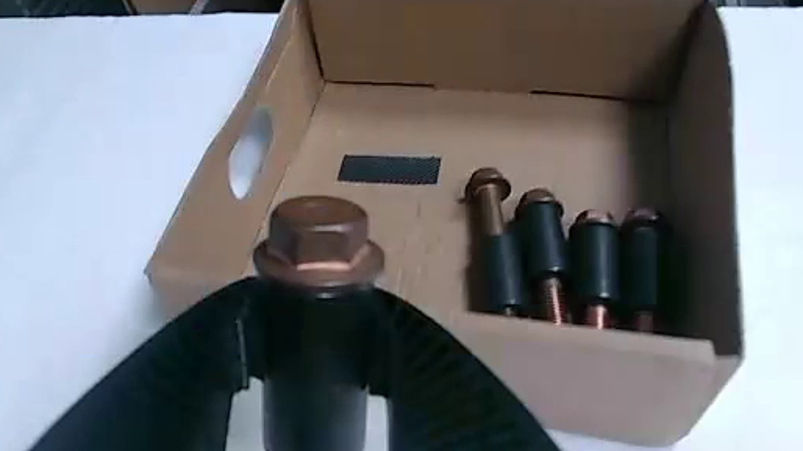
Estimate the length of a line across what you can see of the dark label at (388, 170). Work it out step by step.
Actual span ≈ 5.0 cm
Endpoints: (339, 170), (438, 170)
Apparent span = 438 - 339 = 99 px
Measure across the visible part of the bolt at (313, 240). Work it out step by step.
Actual span ≈ 2.1 cm
Endpoints: (268, 225), (384, 264)
Apparent span = √((384 - 268)² + (264 - 225)²) = 122 px
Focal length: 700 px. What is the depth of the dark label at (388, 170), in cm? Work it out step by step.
Distance = focal length · actual span / apparent span = 700 · 5.0 / 99 = 35.4 cm
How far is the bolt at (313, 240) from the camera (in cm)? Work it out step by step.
Distance = focal length · actual span / apparent span = 700 · 2.1 / 122 = 12.0 cm
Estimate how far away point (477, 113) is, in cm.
36.7
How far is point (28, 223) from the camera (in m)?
0.376
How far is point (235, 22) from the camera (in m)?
0.465
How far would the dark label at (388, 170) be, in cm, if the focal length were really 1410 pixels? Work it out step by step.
Distance = focal length · actual span / apparent span = 1410 · 5.0 / 99 = 71.2 cm
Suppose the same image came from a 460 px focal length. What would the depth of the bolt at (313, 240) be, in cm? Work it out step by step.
Distance = focal length · actual span / apparent span = 460 · 2.1 / 122 = 7.9 cm
